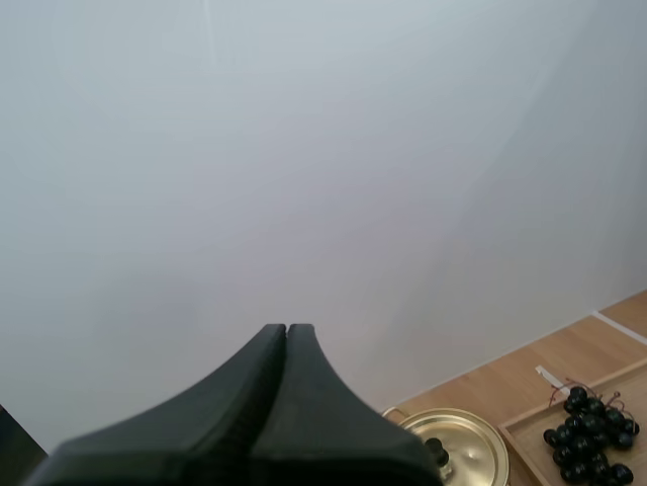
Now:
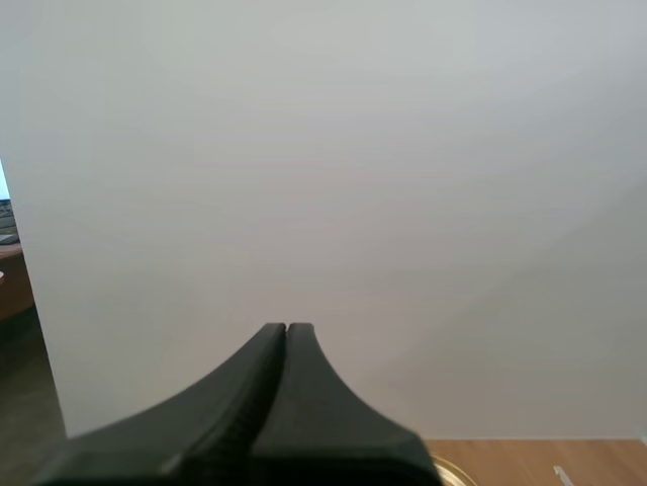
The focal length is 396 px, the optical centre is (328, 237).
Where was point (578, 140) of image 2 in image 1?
[466, 95]
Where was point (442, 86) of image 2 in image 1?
[331, 92]
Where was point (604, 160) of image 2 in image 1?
[492, 105]
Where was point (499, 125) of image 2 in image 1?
[395, 107]
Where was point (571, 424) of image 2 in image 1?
[538, 326]
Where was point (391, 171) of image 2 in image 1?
[315, 184]
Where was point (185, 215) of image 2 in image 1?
[141, 296]
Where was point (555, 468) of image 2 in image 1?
[537, 368]
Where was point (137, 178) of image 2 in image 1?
[79, 283]
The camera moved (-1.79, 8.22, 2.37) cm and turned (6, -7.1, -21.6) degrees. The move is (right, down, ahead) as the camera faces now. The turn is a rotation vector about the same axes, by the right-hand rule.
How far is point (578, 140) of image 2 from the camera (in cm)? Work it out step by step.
In image 1: (466, 95)
Lens distortion: small
Corrected for the turn = (466, 95) rotated by (-6, 7.1, 21.6) degrees = (556, 204)
Parallax in y = 204 - 140 = 64 px
Pixels from centre = 204 - 237 = -33 px
Depth = (focal length * move down - pixels from centre * move ahead) / parallax = (396 * 8.22 - (-33) * 2.37) / 64 = (3255.12 - (-78.21)) / 64 = 3333.33 / 64 = 52.1 cm
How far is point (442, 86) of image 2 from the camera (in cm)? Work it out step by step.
In image 1: (331, 92)
Lens distortion: small
Corrected for the turn = (331, 92) rotated by (-6, 7.1, 21.6) degrees = (423, 155)
Parallax in y = 155 - 86 = 69 px
Pixels from centre = 155 - 237 = -82 px
Depth = (focal length * move down - pixels from centre * move ahead) / parallax = (396 * 8.22 - (-82) * 2.37) / 69 = (3255.12 - (-194.34)) / 69 = 3449.46 / 69 = 50.0 cm
